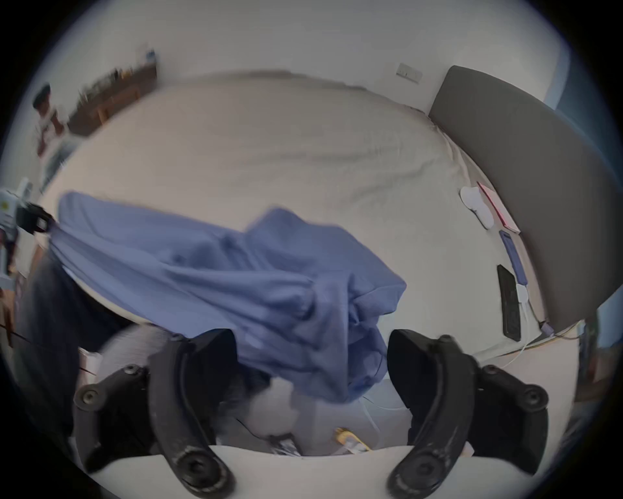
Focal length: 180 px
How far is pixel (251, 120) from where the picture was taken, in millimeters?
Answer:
The depth is 357 mm.
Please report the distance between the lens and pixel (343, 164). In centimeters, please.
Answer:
Around 30.9 cm.
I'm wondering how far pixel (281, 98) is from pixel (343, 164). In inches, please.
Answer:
Somewhere around 16.6 in.
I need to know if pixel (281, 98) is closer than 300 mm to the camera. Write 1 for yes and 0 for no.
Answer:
0
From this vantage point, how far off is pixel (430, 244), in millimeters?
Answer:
I'd say 253 mm.
